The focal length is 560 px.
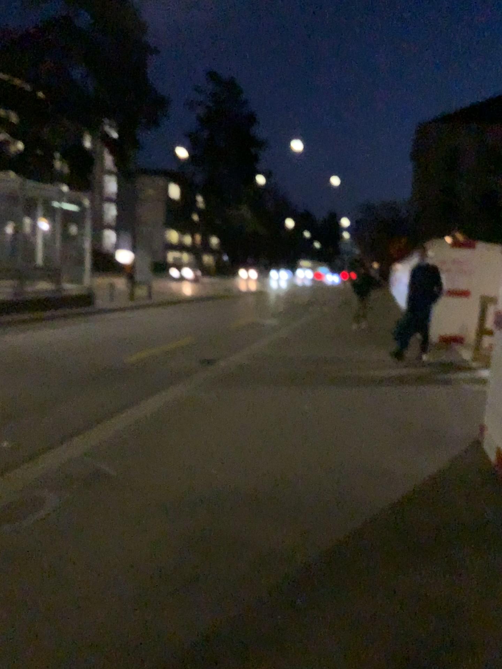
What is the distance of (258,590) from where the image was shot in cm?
233

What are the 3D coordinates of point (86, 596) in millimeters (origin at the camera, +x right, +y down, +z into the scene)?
(-654, 1075, 2248)

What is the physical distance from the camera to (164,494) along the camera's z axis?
3297mm

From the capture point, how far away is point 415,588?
2424 mm

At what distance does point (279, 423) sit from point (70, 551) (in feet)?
8.66

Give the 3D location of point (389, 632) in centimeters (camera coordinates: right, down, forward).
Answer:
(53, 115, 212)

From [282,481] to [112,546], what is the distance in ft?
4.22

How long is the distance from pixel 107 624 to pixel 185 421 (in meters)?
2.87

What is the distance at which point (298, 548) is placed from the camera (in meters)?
2.71

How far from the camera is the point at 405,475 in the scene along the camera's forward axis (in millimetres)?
3812

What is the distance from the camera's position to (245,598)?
2.28 meters

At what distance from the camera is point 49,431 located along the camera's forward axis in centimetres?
456

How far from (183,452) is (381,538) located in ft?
5.48

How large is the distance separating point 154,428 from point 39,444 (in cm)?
90

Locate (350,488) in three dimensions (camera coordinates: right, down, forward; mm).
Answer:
(630, 1015, 3531)

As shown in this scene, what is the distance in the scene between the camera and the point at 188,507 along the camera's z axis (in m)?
3.13

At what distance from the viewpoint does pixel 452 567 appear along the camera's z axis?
261cm
